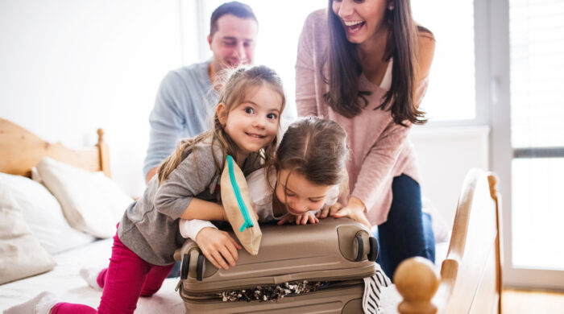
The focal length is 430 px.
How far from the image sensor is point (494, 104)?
2713mm

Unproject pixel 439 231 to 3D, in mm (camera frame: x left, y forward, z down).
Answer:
(-705, 1939, 334)

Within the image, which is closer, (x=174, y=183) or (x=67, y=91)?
(x=174, y=183)

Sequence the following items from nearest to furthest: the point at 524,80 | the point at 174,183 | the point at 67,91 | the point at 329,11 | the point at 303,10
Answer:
1. the point at 174,183
2. the point at 329,11
3. the point at 67,91
4. the point at 524,80
5. the point at 303,10

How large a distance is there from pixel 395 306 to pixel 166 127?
1.12 m

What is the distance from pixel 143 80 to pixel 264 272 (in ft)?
7.63

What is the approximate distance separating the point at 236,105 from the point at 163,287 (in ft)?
2.30

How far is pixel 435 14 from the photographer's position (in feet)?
9.47

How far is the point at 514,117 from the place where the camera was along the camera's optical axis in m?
2.68

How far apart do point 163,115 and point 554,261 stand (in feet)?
7.98

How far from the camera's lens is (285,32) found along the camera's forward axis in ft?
11.0

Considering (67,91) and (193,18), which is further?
(193,18)

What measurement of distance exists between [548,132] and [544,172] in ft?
0.81

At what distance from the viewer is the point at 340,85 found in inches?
53.5

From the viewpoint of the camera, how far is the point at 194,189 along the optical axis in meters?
0.97

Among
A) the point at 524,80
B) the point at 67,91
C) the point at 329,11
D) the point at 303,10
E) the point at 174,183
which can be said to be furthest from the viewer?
the point at 303,10

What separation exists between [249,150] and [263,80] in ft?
0.58

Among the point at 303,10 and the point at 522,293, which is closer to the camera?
the point at 522,293

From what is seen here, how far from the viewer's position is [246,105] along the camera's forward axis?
104 centimetres

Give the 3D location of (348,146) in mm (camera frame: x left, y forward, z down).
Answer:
(-217, 1415, -36)

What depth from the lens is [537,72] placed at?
2.62 meters

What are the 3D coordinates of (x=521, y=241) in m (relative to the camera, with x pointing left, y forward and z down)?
(-1.48, 2.68, 0.52)

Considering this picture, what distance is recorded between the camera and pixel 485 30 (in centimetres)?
276
